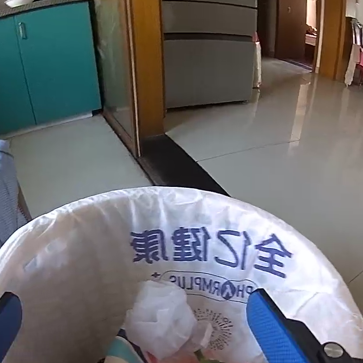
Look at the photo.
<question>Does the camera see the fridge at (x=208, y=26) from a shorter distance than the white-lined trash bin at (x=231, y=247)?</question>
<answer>no</answer>
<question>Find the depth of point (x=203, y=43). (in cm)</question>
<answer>around 157.0cm</answer>
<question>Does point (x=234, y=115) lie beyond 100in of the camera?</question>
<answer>no</answer>
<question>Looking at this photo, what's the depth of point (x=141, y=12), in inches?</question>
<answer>around 40.8in</answer>
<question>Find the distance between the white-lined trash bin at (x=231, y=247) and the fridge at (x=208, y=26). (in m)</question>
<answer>around 1.632m</answer>
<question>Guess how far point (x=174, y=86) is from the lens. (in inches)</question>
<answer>around 64.5in</answer>
